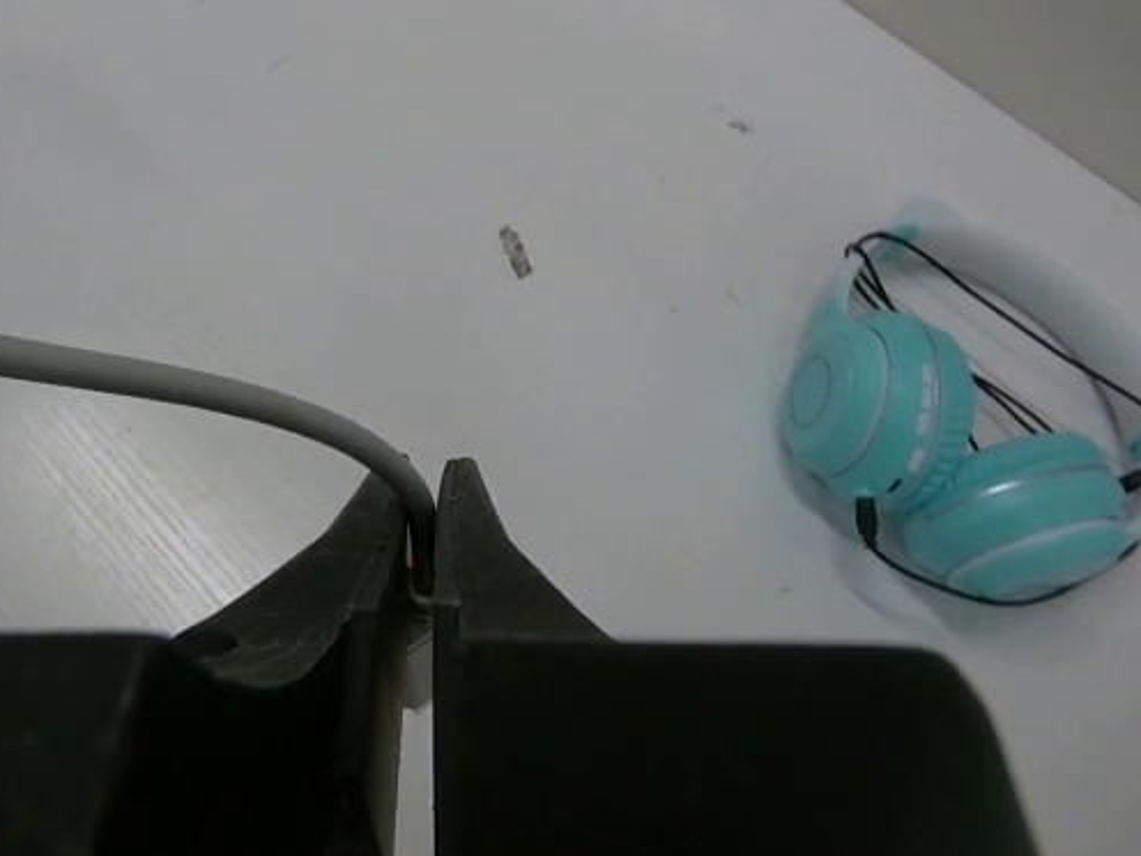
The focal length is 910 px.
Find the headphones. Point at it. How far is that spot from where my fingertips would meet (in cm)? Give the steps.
Where the fingertips would meet: pixel (428, 477), depth: about 14.9 cm
Headphones: pixel (1008, 523), depth: about 35.0 cm
Forward = object depth - fingertip depth = 35.0 - 14.9 = 20.1 cm
Right of the fingertips: about 21.9 cm
Down from the fingertips: about 4.4 cm
Distance = sqrt(forward^2 + right^2 + down^2) = sqrt(20.1^2 + 21.9^2 + 4.4^2) = 30.0 cm
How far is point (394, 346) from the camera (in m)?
0.43
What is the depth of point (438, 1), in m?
0.54
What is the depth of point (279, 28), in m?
0.51
